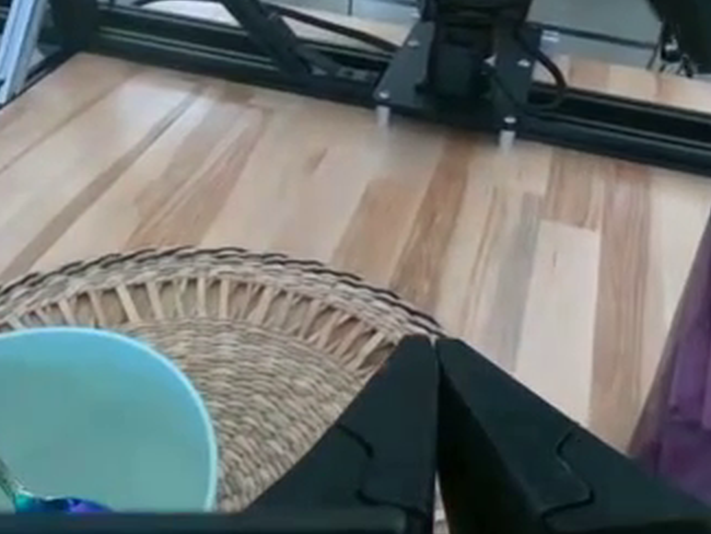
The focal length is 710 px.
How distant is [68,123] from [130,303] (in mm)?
231

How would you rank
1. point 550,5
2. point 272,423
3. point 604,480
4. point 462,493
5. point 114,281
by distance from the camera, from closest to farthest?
point 604,480 → point 462,493 → point 272,423 → point 114,281 → point 550,5

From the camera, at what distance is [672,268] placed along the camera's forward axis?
483 millimetres

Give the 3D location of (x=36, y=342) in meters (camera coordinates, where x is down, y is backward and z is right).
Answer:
(0.033, -0.313, -0.140)

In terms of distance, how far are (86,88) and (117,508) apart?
42.7 cm

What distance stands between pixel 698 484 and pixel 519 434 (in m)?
0.296

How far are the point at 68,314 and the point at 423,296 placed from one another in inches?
8.41

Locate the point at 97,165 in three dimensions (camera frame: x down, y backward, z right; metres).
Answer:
(-0.078, -0.543, -0.198)

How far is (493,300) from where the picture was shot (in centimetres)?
45.3

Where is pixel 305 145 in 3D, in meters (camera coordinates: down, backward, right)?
(-0.099, -0.574, -0.041)

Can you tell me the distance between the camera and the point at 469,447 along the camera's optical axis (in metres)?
0.080

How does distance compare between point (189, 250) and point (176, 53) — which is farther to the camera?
point (176, 53)

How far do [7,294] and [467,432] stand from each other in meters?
0.410

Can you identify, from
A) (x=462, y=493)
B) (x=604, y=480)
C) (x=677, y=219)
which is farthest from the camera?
(x=677, y=219)

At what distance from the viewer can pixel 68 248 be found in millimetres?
469

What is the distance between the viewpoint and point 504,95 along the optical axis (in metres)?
0.589

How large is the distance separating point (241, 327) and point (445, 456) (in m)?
0.339

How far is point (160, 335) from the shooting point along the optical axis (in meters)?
0.412

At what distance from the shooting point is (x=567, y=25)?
108.31 inches

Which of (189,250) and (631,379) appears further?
(189,250)

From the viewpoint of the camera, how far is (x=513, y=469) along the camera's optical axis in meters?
0.066

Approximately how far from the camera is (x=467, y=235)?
50.0cm

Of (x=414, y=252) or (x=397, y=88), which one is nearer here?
(x=414, y=252)
